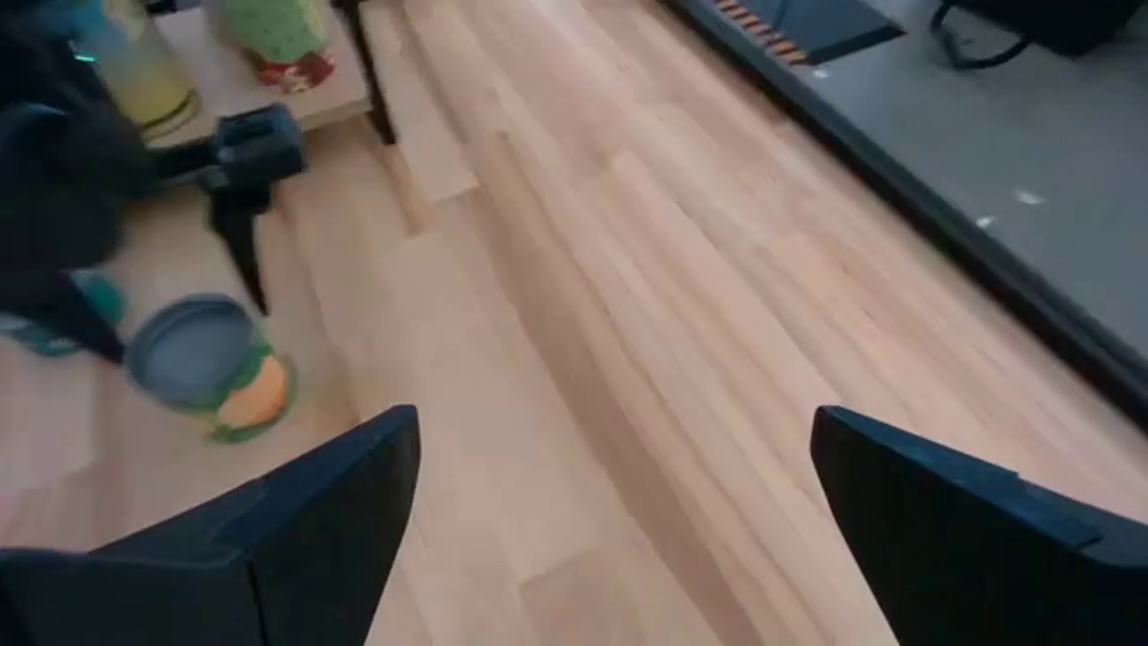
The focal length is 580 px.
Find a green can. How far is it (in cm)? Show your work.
Position in the image: (205, 365)
Edges: (156, 313), (269, 426)
Span in pixels = √((269 − 156)² + (426 − 313)²) = 160 px
Real span ≈ 8.2 cm
Distance from the camera = focal length × real span ÷ span in pixels = 580 × 8.2 ÷ 160 = 29.7 cm
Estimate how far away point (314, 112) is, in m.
0.420
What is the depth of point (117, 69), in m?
0.366
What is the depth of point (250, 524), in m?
0.063
